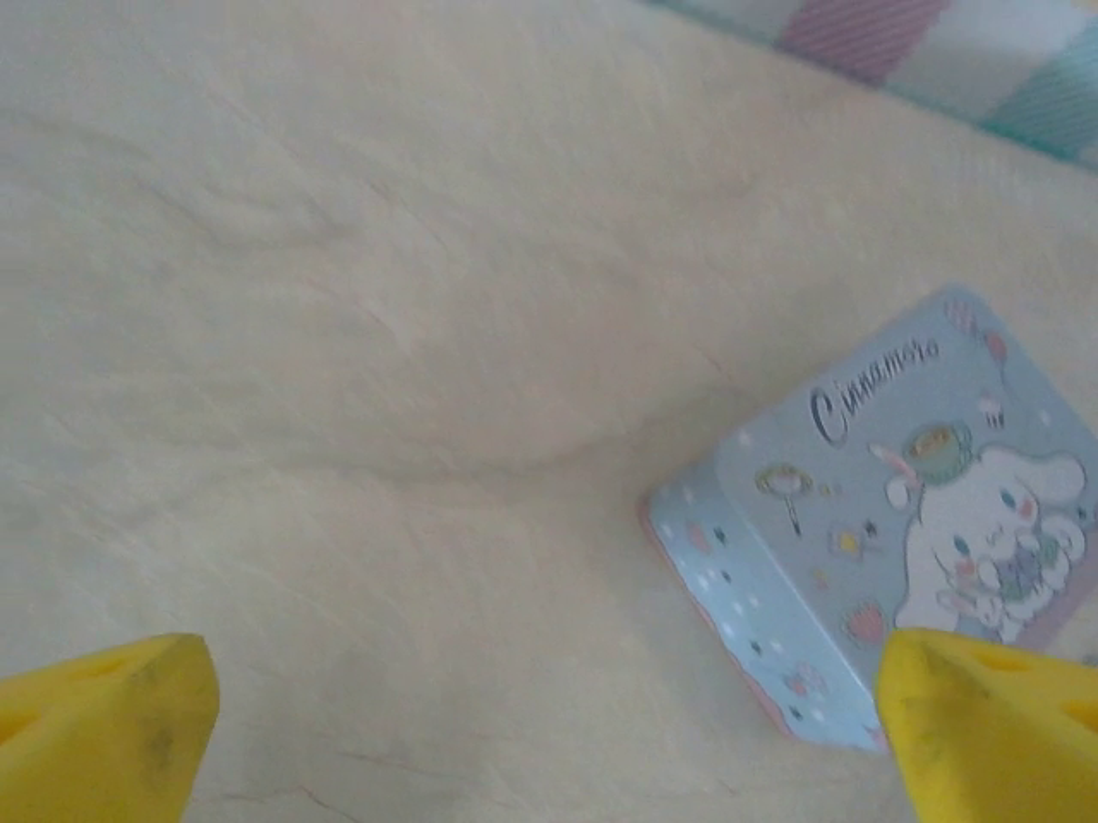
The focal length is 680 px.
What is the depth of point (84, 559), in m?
0.24
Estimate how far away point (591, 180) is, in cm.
36.9
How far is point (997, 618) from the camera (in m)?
0.24
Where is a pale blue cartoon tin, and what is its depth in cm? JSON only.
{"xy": [917, 489], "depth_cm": 25.4}
